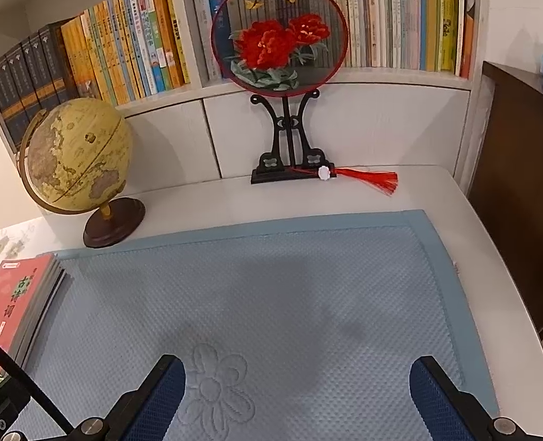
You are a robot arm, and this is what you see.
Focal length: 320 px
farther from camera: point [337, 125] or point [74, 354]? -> point [337, 125]
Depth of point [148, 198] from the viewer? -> 62.5 cm
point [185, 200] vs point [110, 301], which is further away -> point [185, 200]
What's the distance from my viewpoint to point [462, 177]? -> 60.4 cm
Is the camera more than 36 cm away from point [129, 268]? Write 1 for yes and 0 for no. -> 1
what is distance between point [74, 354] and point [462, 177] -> 78.3 cm
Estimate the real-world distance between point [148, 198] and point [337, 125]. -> 39.5 cm
